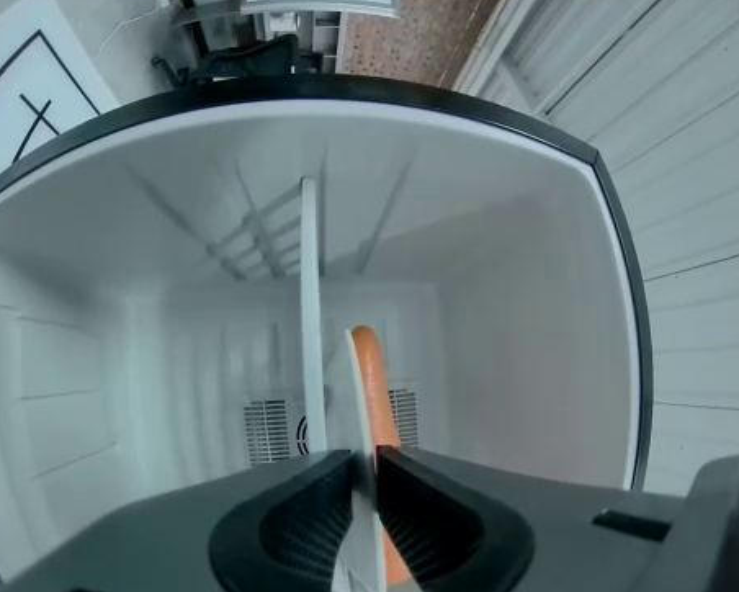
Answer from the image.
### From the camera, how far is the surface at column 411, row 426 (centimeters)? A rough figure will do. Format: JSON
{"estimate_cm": 25}

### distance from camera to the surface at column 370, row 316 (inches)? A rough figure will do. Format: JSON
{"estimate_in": 11}

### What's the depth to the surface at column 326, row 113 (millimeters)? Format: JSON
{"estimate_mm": 86}

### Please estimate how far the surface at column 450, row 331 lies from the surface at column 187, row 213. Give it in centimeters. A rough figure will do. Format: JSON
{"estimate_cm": 26}

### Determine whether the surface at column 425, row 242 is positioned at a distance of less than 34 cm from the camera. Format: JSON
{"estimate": true}

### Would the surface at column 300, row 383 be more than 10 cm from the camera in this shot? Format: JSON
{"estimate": true}

